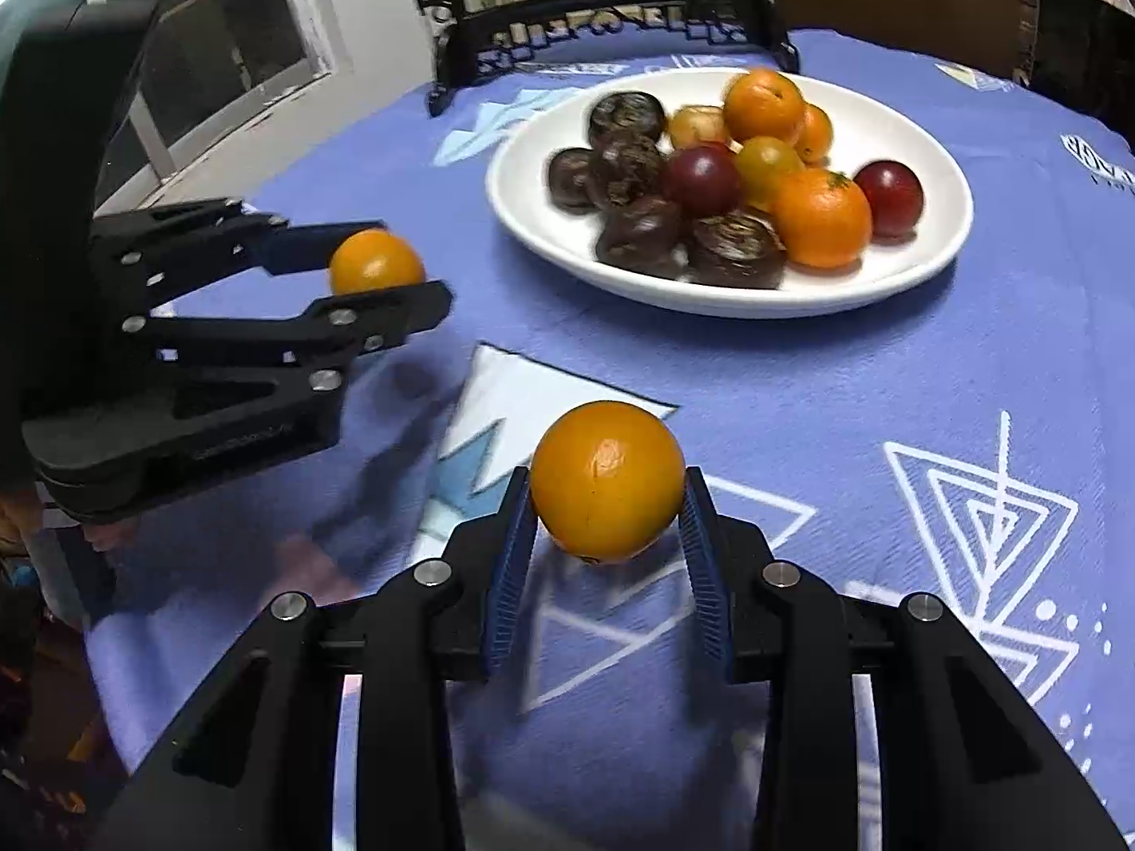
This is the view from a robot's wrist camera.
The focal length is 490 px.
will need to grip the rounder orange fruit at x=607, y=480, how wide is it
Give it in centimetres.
approximately 3.6 centimetres
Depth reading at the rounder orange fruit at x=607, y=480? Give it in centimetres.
approximately 10.2 centimetres
